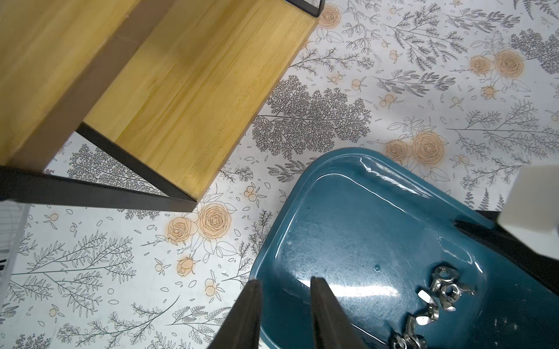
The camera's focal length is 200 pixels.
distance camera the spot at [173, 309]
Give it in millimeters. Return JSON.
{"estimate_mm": 215}
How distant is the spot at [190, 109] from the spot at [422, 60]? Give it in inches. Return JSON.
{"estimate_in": 12.3}
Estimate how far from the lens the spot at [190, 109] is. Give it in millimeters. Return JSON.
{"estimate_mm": 241}
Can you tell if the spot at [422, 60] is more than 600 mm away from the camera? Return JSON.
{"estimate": false}
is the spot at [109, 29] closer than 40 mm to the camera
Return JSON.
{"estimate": false}
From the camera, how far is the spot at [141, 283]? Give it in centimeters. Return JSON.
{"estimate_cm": 21.9}
